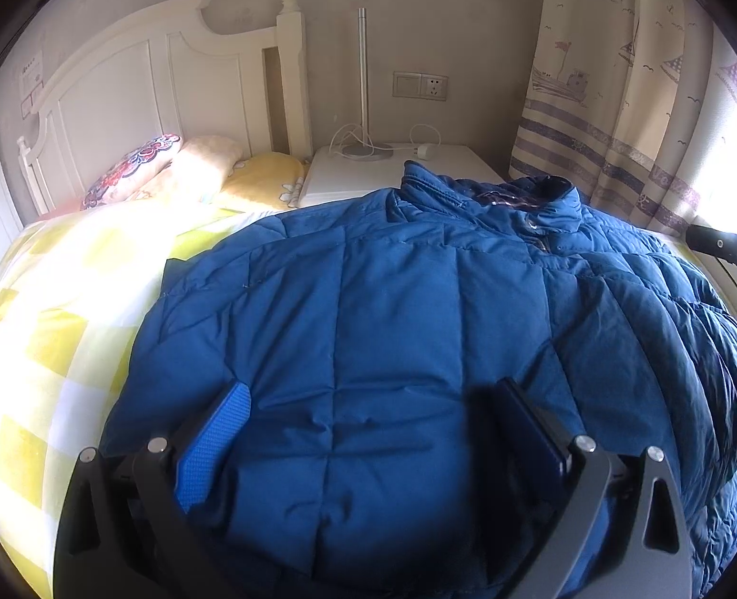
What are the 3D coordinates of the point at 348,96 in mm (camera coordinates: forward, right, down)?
(737, -63, -619)

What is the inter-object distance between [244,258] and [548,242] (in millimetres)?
215

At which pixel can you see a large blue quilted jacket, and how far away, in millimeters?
(397, 297), 114 millimeters

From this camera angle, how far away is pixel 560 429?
6.6 cm

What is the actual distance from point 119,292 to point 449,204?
0.29m

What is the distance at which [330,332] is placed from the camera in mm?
108

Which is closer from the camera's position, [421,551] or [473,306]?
[421,551]

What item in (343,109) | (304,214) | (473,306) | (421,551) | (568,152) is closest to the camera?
(421,551)

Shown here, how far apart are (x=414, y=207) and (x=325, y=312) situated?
0.15 meters

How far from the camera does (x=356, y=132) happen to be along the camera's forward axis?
783 mm

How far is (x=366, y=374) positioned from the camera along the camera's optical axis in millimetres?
99

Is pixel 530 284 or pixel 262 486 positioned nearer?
pixel 262 486

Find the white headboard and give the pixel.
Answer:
(135, 83)

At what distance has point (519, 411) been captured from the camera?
0.08 m

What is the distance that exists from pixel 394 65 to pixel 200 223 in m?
0.79

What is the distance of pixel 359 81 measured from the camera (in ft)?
2.29

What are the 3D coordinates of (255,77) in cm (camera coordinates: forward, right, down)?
(63.0, -33.3, -64.8)

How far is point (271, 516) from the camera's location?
66mm

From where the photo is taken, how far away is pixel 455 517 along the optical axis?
0.225ft
